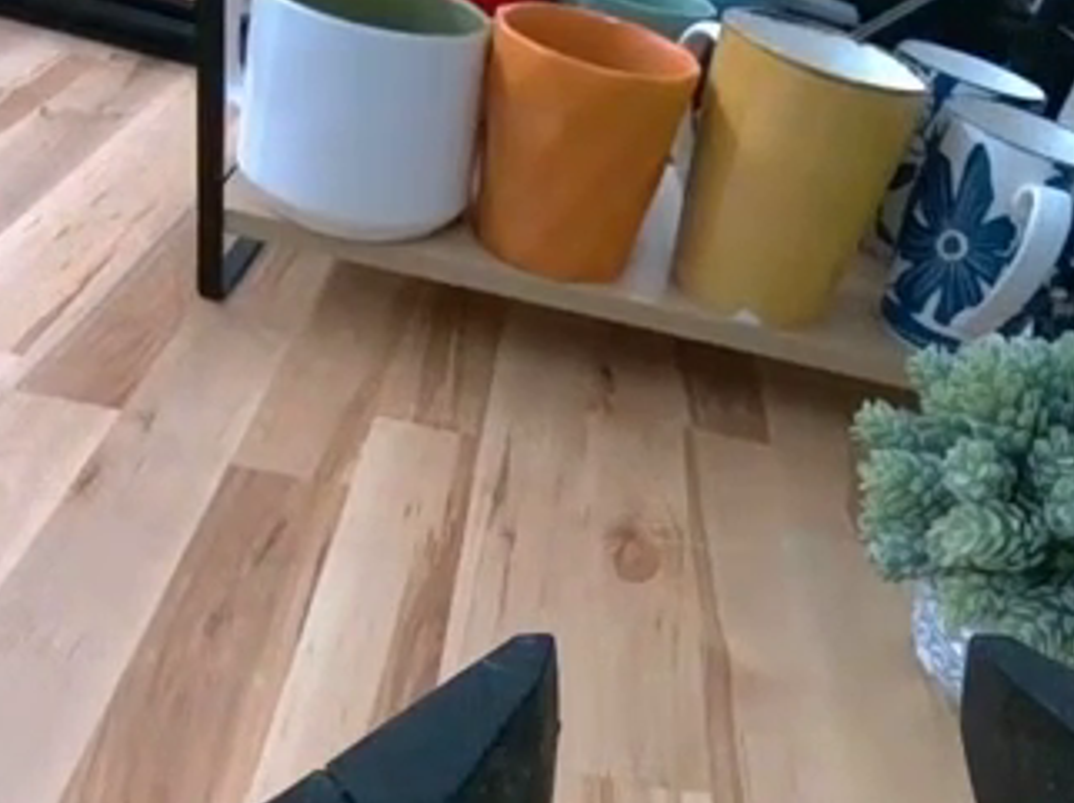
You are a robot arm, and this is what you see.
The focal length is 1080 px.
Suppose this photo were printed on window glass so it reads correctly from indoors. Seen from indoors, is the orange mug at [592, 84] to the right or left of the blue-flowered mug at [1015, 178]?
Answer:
left
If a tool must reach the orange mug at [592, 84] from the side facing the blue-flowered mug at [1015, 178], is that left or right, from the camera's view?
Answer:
right
